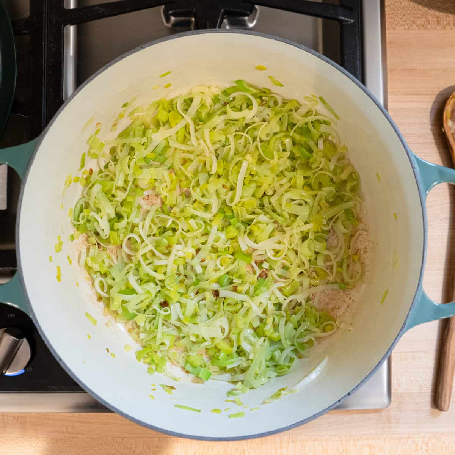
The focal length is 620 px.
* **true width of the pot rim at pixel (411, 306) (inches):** 10.1
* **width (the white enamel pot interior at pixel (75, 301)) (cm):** 27.9
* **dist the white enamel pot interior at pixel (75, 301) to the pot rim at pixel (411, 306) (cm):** 23.7
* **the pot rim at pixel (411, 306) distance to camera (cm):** 38.1
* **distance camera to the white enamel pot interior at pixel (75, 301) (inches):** 18.0
